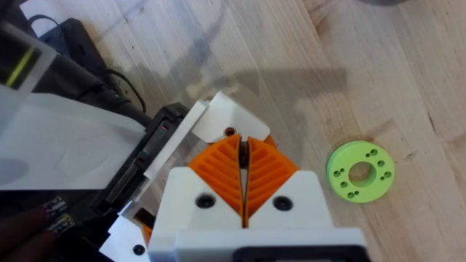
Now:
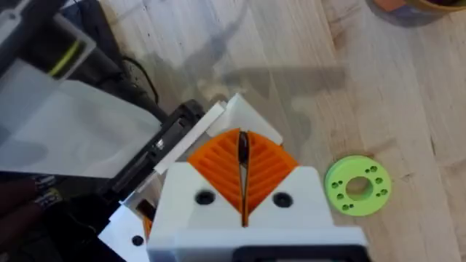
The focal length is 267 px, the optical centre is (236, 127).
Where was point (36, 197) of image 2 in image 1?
[49, 225]
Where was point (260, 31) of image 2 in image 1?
[241, 29]
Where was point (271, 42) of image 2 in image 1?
[254, 38]
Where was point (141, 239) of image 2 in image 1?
[142, 247]
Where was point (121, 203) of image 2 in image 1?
[118, 214]
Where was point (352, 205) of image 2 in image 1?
[357, 192]
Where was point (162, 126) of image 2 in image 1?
[146, 131]
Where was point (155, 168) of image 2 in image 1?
[145, 174]
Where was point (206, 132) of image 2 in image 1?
[192, 132]
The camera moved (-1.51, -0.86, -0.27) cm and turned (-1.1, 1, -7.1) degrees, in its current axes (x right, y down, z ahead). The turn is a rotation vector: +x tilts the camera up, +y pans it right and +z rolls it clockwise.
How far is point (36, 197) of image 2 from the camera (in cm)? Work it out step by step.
Match in image 1: (49, 225)
Lens distortion: small
Corrected for the turn = (49, 225) rotated by (1.1, -1, 7.1) degrees = (33, 196)
Disparity in x = 33 - 36 = -3 px, too small to triangulate
Depth by eye: about 124.3 cm
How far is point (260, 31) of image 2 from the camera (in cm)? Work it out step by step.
Match in image 1: (241, 29)
Lens distortion: small
Corrected for the turn = (241, 29) rotated by (1.1, -1, 7.1) degrees = (249, 24)
Disparity in x = 249 - 260 = -11 px
Pixels from centre = 249 - 236 = 13 px
Depth = (focal length * move right - pixels from centre * move ahead) / disparity = (267 * (-1.51) - 13 * (-0.27)) / (-11) = (-403.17 - (-3.51)) / (-11) = -399.66 / (-11) = 36.3 cm
